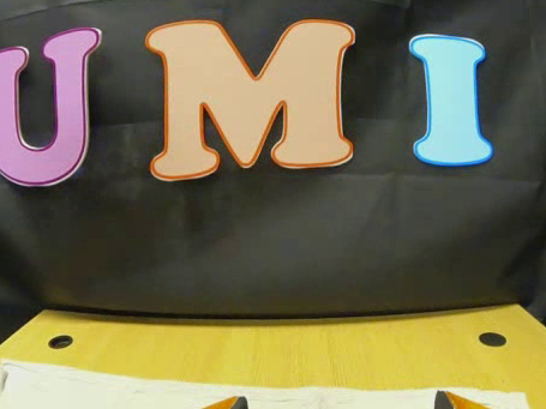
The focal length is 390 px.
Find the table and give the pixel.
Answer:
(289, 355)

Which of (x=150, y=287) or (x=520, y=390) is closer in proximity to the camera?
(x=520, y=390)

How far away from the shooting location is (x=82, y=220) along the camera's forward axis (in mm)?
653

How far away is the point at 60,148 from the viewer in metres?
0.615

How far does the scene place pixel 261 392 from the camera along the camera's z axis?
0.487m

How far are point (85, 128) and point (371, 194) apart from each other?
1.732ft

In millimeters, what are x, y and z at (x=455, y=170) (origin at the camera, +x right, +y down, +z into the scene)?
(337, -77, 660)

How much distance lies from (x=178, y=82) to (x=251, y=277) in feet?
1.344

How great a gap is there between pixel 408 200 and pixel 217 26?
0.492 meters

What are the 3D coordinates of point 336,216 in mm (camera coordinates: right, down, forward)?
(110, 23, 664)

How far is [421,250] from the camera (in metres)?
0.674

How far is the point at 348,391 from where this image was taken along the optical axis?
18.97 inches

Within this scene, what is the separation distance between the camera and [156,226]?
661 millimetres

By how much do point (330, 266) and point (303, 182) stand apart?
0.179 m

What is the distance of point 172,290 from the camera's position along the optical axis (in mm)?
689

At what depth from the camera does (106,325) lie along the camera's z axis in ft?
2.254

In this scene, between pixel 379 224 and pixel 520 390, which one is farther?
pixel 379 224
